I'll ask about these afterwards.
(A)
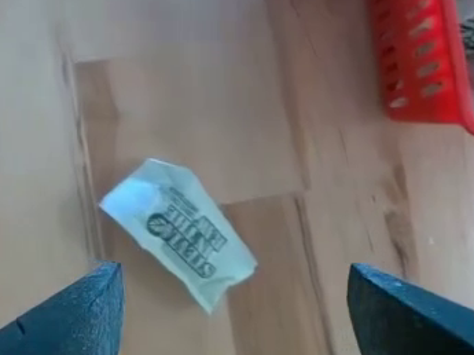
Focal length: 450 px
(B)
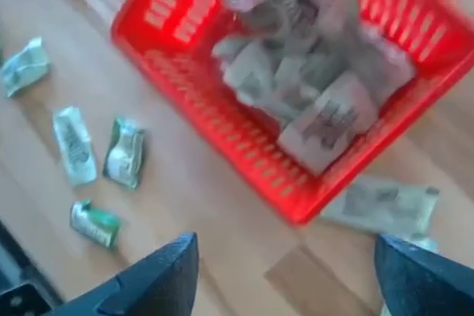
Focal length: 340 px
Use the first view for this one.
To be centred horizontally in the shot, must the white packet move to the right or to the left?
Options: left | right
right
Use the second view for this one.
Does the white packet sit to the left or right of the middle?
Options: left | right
left
